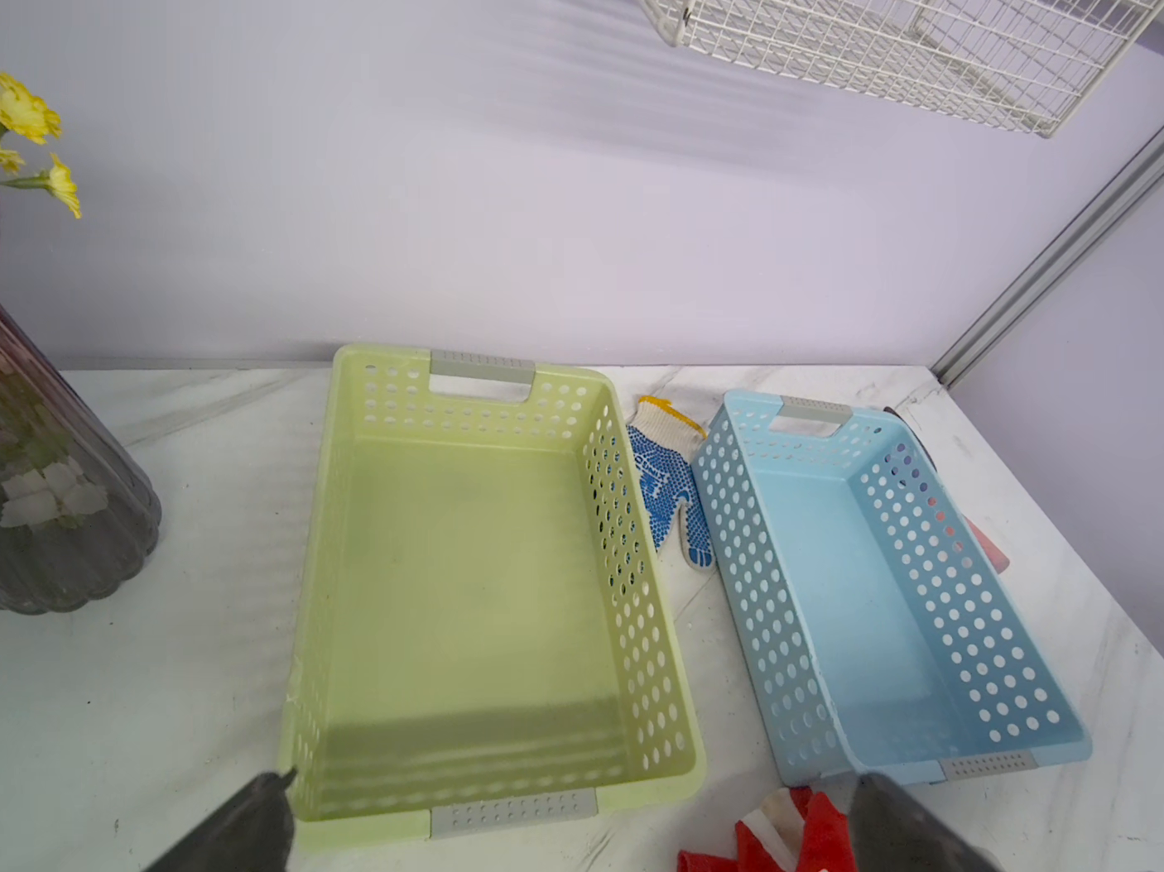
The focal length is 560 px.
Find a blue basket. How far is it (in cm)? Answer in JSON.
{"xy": [901, 680], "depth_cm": 46.9}
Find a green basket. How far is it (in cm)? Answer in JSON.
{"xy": [488, 691], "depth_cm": 36.7}
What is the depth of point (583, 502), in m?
0.476
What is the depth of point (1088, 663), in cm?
54.9
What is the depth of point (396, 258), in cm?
46.1
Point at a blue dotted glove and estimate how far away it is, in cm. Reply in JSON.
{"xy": [665, 432], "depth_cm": 54.5}
